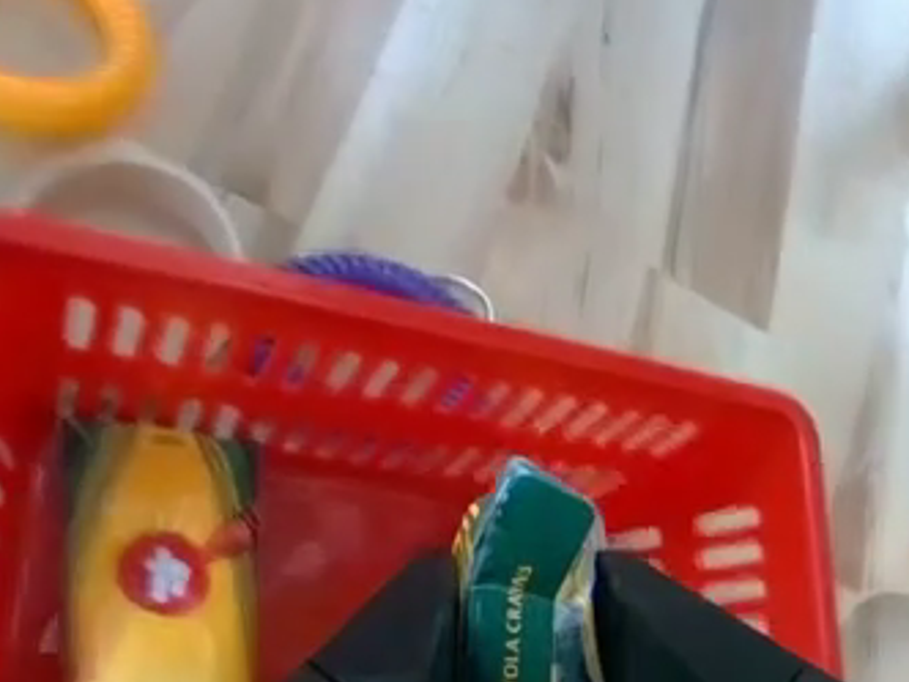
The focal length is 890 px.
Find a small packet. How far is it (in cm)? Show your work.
Position in the image: (160, 535)
Edge pixels: (65, 597), (251, 605)
Span in pixels = √((251 - 65)² + (605 - 597)²) = 186 px
Real span ≈ 2.8 cm
Distance from the camera = focal length × real span / span in pixels = 890 × 2.8 / 186 = 13.4 cm
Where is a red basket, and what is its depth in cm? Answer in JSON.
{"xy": [384, 393], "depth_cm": 15.6}
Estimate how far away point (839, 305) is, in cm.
27.3
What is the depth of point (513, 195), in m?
0.23
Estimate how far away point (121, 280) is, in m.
0.13
